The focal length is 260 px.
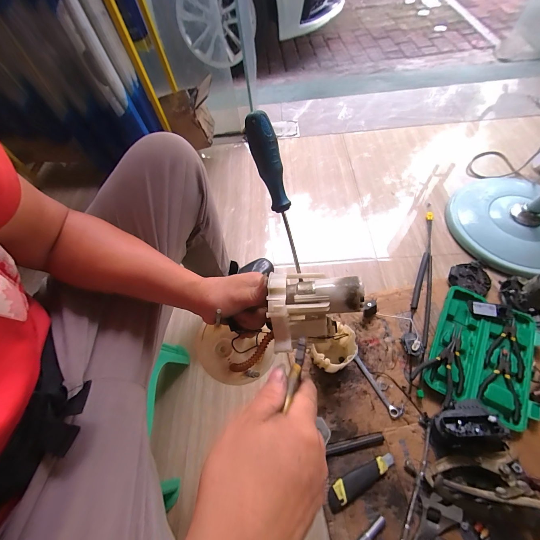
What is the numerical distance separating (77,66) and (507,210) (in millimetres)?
1378

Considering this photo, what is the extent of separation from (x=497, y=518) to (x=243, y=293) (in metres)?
0.664

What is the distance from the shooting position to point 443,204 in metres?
0.921

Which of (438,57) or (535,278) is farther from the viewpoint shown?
(438,57)

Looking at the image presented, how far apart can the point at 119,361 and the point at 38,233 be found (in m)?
0.182

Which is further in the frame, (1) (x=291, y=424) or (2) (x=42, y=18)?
(2) (x=42, y=18)

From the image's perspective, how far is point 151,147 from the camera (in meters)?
0.388

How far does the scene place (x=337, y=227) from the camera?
43.52 inches

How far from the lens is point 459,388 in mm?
610

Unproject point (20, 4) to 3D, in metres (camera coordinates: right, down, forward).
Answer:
(-0.571, -0.607, 0.584)

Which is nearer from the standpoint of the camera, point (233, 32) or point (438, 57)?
point (233, 32)

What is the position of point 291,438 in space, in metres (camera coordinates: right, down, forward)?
(0.014, 0.112, 0.170)

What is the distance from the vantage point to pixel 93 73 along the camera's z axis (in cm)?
69.2

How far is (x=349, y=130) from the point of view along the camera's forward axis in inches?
46.99

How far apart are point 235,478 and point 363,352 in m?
0.610

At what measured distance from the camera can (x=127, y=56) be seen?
2.416 ft

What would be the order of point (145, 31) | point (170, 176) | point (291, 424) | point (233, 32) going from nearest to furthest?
point (291, 424)
point (170, 176)
point (145, 31)
point (233, 32)

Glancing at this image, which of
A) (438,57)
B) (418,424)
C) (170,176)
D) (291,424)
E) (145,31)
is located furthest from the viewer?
(438,57)

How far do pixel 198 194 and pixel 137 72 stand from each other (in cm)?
64.4

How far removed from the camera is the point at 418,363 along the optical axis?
2.132 ft

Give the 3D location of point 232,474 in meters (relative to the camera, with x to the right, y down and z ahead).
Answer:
(-0.022, 0.122, 0.152)

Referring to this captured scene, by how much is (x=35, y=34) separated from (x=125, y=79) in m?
0.197

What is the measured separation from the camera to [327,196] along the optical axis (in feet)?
3.511
